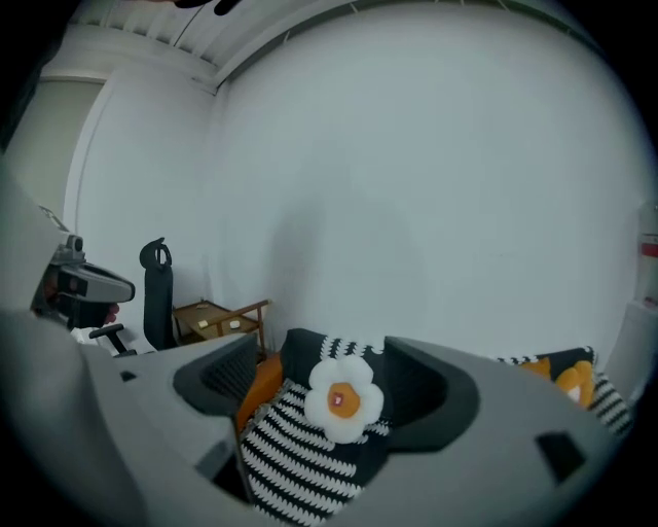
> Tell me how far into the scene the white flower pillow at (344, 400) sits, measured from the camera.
44.3 centimeters
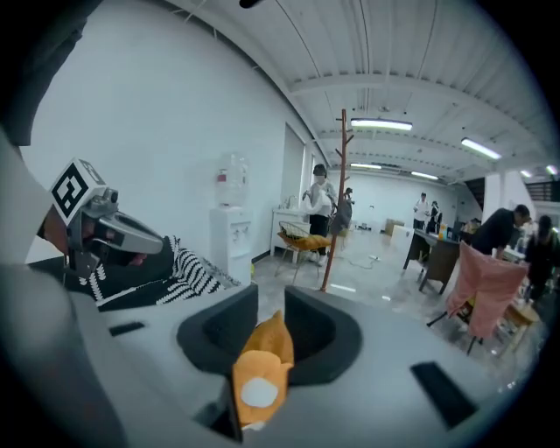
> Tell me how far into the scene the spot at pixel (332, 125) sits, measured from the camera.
265.4 centimeters
